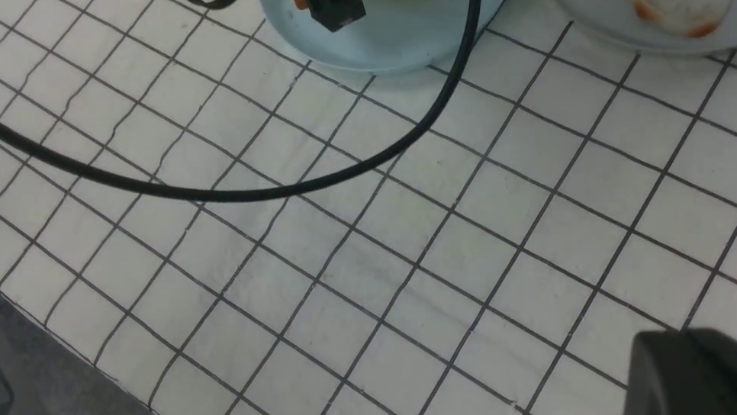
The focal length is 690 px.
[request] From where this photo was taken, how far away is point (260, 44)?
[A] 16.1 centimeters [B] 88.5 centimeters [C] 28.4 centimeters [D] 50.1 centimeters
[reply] [D]
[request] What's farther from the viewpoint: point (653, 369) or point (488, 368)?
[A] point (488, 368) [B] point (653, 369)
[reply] [A]
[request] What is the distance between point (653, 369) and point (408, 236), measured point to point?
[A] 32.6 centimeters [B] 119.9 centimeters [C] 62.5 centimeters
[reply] [A]
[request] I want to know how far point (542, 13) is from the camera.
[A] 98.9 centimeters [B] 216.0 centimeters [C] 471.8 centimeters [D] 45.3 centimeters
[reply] [D]
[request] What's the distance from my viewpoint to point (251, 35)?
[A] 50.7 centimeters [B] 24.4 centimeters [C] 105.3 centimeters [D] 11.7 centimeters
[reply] [A]
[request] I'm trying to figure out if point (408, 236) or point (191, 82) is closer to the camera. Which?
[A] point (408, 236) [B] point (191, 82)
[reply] [A]
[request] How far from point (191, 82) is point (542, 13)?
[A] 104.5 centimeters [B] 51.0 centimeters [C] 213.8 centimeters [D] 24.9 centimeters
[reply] [D]
